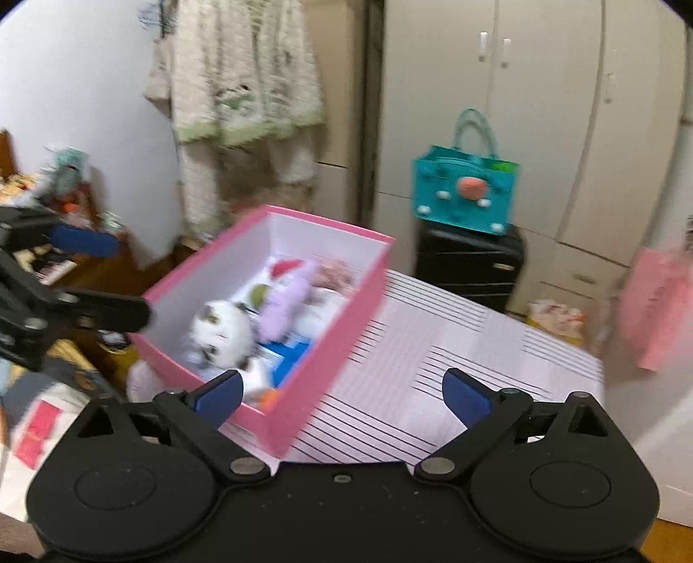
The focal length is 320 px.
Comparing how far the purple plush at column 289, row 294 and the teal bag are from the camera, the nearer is the purple plush.
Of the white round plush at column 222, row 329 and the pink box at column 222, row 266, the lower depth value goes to the white round plush.
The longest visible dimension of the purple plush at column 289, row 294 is 4.5 in.
